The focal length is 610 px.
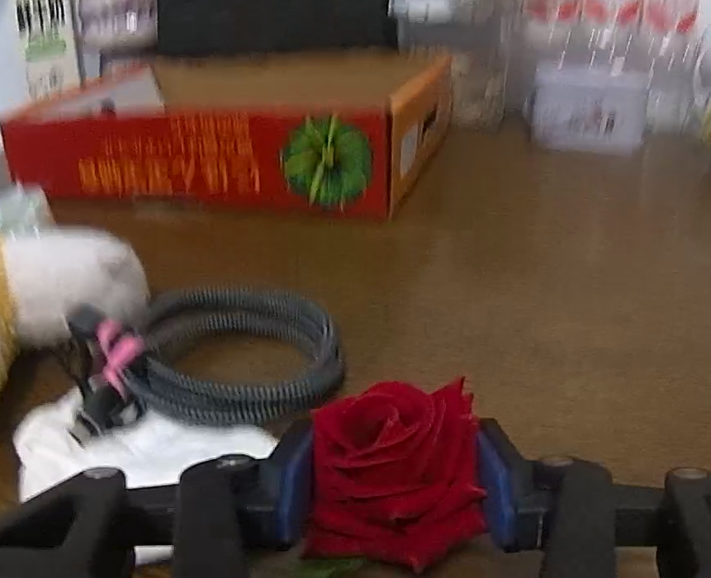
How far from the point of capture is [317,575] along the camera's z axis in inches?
6.10

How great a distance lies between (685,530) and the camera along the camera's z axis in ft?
0.227

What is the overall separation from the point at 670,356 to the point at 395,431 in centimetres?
16.2

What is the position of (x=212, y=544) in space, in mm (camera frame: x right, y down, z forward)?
(-19, 32, 72)

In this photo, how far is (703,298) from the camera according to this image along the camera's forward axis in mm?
275

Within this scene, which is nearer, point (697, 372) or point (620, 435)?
point (620, 435)

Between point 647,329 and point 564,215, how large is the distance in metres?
0.132

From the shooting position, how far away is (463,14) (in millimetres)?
506

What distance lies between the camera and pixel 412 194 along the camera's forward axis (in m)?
0.412

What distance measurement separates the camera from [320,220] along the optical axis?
37.8 cm

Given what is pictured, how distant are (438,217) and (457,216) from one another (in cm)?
1.2

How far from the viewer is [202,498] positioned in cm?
8.5

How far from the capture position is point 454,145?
1.663 feet

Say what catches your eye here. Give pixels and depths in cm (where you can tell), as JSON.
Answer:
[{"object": "coiled grey cable", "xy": [238, 346]}, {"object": "yellow-white plush toy", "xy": [7, 309], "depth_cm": 23.1}, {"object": "white cloth", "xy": [130, 449], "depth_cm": 19.0}]

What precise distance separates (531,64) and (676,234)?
283 mm

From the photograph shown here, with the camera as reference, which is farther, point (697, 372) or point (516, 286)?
point (516, 286)

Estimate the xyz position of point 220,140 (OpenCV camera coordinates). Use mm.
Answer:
(-86, -93, 375)

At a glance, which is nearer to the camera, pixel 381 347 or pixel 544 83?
pixel 381 347
